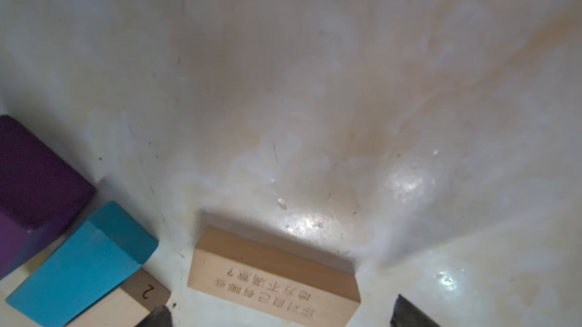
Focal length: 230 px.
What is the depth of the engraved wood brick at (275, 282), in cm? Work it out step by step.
True span ~ 7.5 cm
Endpoints: (194, 255), (355, 310)
Span in pixels = sqrt((355 - 194)**2 + (310 - 255)**2) = 170 px
Distance from the camera = focal length * true span / span in pixels = 230 * 7.5 / 170 = 10.1 cm
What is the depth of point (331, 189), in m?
0.094
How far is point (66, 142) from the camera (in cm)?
9.7
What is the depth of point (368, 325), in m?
0.126
